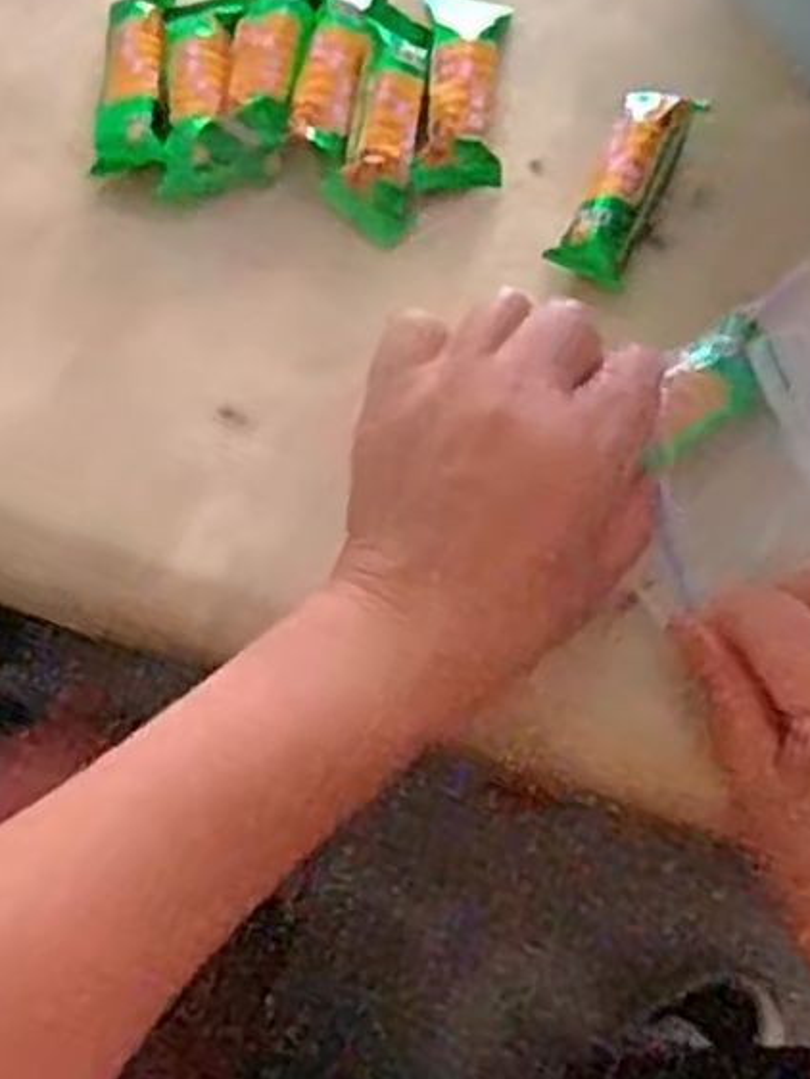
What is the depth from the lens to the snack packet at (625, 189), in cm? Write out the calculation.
Opposite edges: (673, 93), (577, 278)
True size across the view ≈ 7.4 cm
Apparent size = √((673 − 577)² + (278 − 93)²) = 208 px
Focal length ≈ 1290 px
Distance from the camera = focal length × true size ÷ apparent size = 1290 × 7.4 ÷ 208 = 45.9 cm
